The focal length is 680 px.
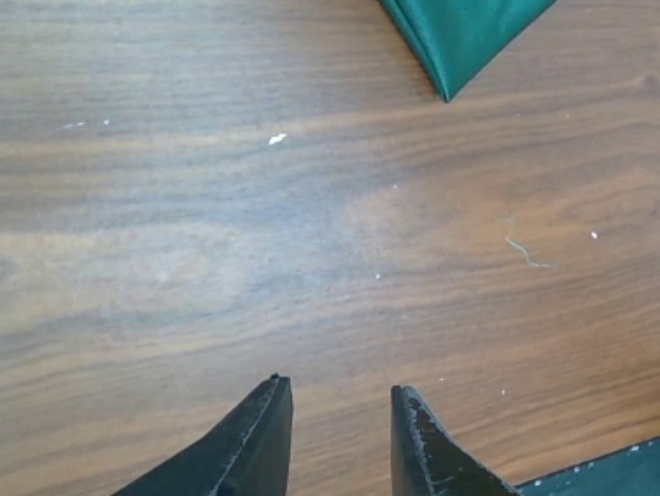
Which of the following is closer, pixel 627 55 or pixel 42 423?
pixel 42 423

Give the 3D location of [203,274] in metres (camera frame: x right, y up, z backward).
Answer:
(-0.057, -0.012, -0.316)

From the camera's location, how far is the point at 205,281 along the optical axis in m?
0.32

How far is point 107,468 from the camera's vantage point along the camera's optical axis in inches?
12.44

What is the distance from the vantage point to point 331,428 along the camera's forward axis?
362mm

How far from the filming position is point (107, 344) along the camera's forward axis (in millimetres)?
304

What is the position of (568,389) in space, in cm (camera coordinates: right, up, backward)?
(15.6, -9.3, -43.3)

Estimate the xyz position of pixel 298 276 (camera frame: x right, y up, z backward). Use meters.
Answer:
(-0.015, -0.014, -0.336)

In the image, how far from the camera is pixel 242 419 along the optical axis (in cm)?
11.6

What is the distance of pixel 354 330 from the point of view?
13.98 inches

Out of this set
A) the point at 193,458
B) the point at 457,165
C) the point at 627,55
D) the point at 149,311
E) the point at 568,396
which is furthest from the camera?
the point at 568,396

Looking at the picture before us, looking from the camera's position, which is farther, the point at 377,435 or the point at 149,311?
the point at 377,435

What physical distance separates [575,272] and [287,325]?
0.619 feet

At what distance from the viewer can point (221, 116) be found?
1.001 ft

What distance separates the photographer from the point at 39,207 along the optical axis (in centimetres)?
28.3

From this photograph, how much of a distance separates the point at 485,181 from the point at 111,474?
240 mm

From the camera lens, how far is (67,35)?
10.81 inches

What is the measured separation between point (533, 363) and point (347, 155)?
184 millimetres

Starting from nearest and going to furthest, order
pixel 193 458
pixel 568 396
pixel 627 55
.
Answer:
pixel 193 458
pixel 627 55
pixel 568 396

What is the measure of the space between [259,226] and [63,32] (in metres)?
0.11

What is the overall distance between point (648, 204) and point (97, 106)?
13.08 inches

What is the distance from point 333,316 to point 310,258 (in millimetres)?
34

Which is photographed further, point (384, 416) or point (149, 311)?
point (384, 416)
